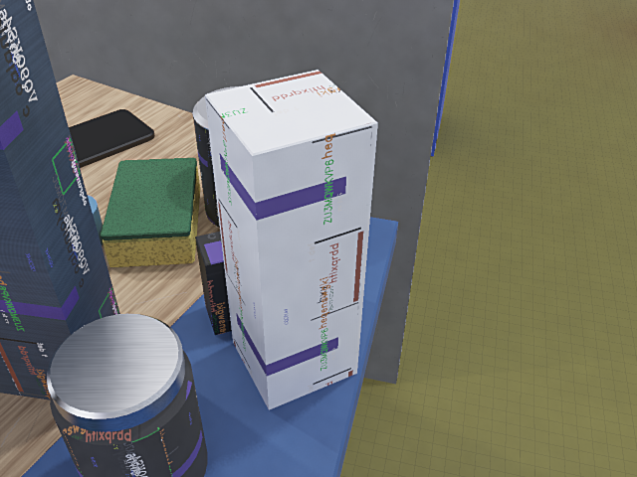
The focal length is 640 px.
Looking at this photo, what's the depth of the sponge located at (152, 213) in cm? Answer in JSON.
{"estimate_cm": 53.2}
Looking at this photo, what's the depth of the jar located at (127, 400) in cm? Answer in JSON.
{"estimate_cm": 30.8}
Looking at this photo, what's the depth of the box located at (294, 228) in cm? Answer in JSON.
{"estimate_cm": 33.9}
Looking at this photo, what's the depth of the spot at (277, 204) in cm? Answer in JSON.
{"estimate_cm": 32.3}
Looking at this photo, what's the depth of the spot at (215, 93) in cm? Answer in JSON.
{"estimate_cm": 34.2}
Looking at this photo, what's the depth of the spot at (200, 112) in cm? Answer in JSON.
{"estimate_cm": 51.3}
